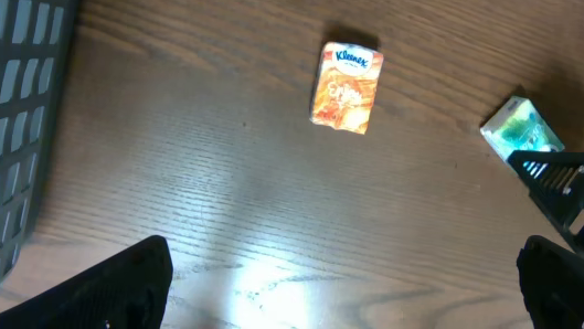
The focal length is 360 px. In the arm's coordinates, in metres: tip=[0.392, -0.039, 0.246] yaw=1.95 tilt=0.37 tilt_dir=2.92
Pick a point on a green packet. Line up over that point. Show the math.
Green packet: pixel (517, 129)
Going straight down, the gripper lands at: (284, 126)
Gap right in the picture ≈ 0.225 m
Gap up in the picture ≈ -0.005 m
Picture right, in the arm's axes = (cos(yaw), sin(yaw)) = (cos(1.95), sin(1.95)) = (-0.370, 0.929)
Picture up, in the arm's axes = (-sin(yaw), cos(yaw)) = (-0.929, -0.370)
Move = gap right * picture right + gap up * picture up = 0.225 * (-0.370, 0.929) + (-0.005) * (-0.929, -0.370) = (-0.079, 0.211) m
New position = tip + move = (0.392, -0.039) + (-0.079, 0.211) = (0.313, 0.172) m
Distance to move = sqrt((-0.079)^2 + 0.211^2) = 0.225 m
Lined up before moving (within 0.02 m)? 0.225 >= 0.02, so no
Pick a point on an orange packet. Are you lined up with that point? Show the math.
Orange packet: pixel (352, 63)
Going straight down, the gripper lands at: (284, 126)
Gap right in the picture ≈ 0.057 m
Gap up in the picture ≈ 0.058 m
Picture right, in the arm's axes = (cos(yaw), sin(yaw)) = (cos(1.95), sin(1.95)) = (-0.370, 0.929)
Picture up, in the arm's axes = (-sin(yaw), cos(yaw)) = (-0.929, -0.370)
Move = gap right * picture right + gap up * picture up = 0.057 * (-0.370, 0.929) + 0.058 * (-0.929, -0.370) = (-0.075, 0.031) m
New position = tip + move = (0.392, -0.039) + (-0.075, 0.031) = (0.317, -0.008) m
Distance to move = sqrt((-0.075)^2 + 0.031^2) = 0.081 m
Lined up (within 0.02 m)? 0.081 >= 0.02, so no
